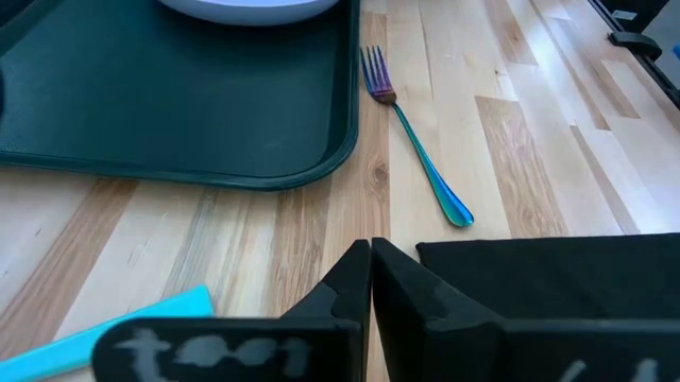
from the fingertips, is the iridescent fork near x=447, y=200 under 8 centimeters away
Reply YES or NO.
NO
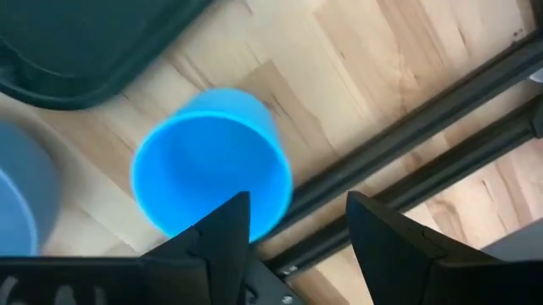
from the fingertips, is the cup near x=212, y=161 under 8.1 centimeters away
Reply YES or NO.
NO
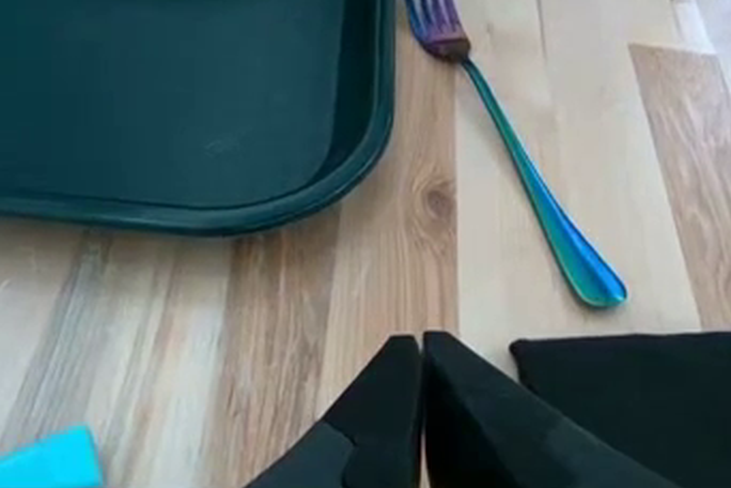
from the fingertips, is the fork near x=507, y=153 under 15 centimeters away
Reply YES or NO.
NO
